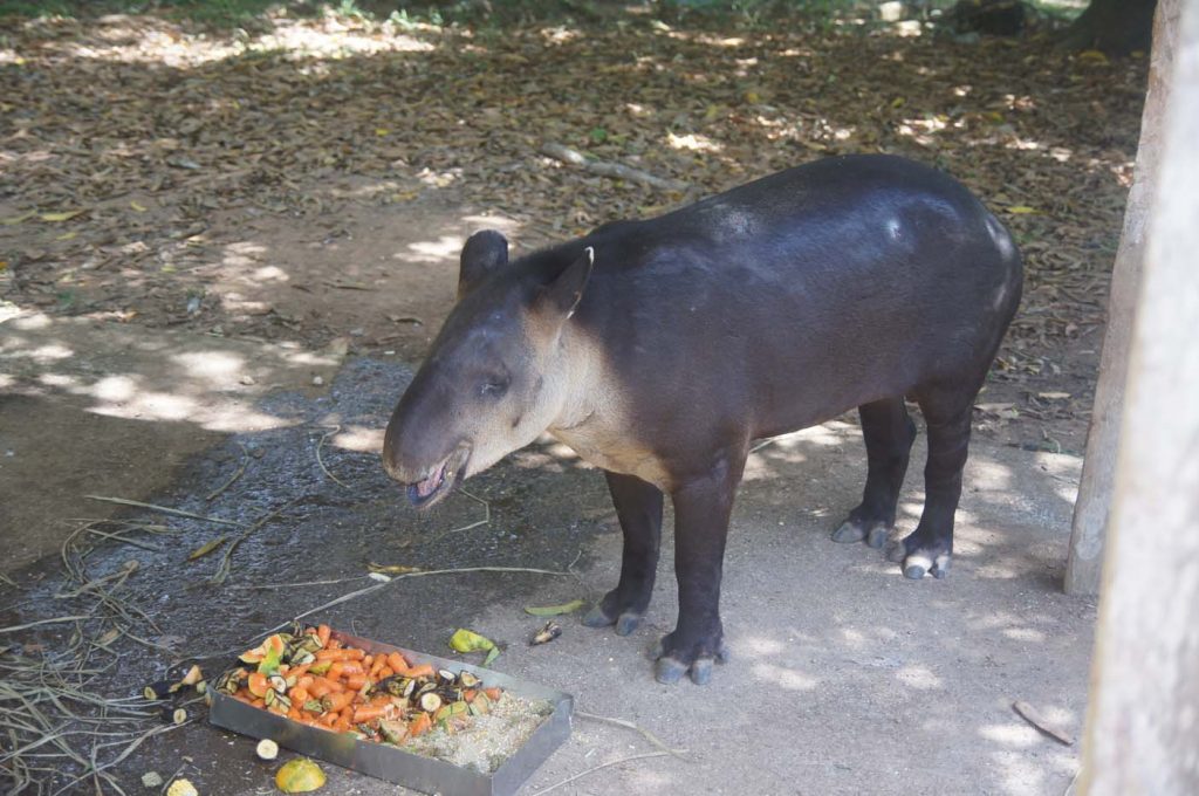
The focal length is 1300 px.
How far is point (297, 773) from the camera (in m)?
4.324
